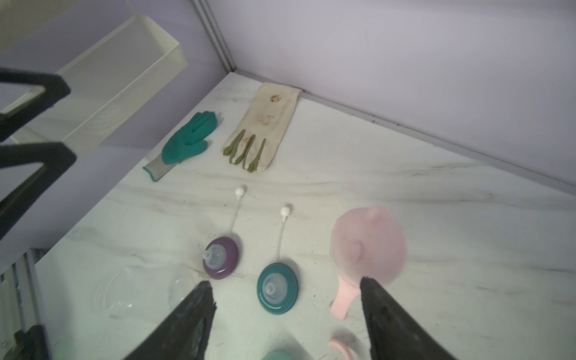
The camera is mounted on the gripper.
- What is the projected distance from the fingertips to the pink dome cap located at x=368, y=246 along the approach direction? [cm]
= 5.9
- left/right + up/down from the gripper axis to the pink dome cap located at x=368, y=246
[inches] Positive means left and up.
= (-2.6, -1.3)
